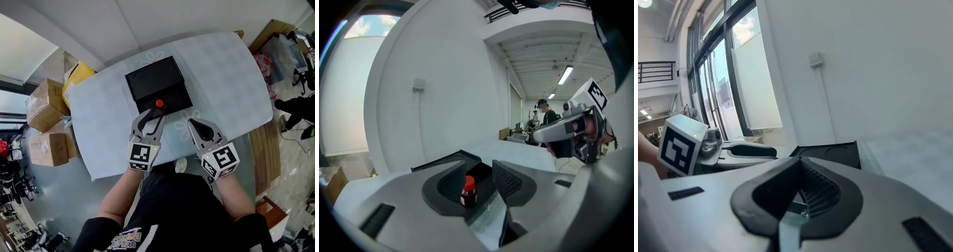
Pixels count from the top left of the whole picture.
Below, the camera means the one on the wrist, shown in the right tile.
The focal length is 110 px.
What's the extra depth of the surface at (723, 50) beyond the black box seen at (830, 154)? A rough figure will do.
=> 1030 millimetres.
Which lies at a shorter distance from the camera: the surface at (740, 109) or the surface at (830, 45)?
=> The surface at (830, 45).
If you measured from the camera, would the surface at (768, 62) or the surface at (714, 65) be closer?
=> The surface at (768, 62).
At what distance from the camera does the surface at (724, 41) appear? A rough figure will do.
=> 1337 millimetres.
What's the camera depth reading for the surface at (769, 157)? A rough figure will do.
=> 189 millimetres.
